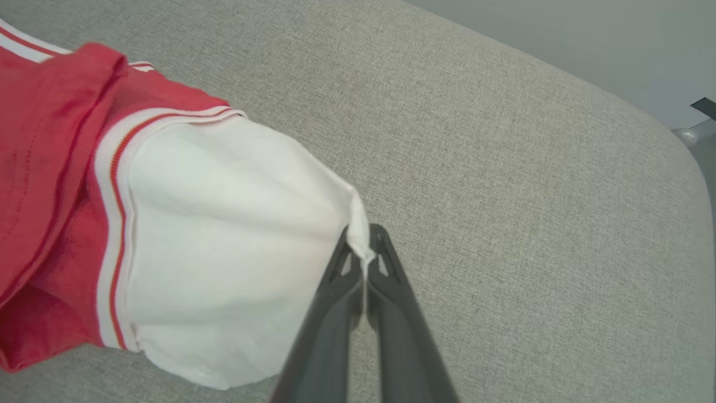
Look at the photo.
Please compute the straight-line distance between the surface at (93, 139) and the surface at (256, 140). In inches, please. Somewhere around 2.4 in.
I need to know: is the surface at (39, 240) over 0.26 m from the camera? Nope.
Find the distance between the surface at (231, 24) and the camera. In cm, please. 23.6 cm or so.
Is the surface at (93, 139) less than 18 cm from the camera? Yep.
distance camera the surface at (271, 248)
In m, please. About 0.116 m.
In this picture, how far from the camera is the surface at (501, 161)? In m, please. About 0.241 m from the camera.
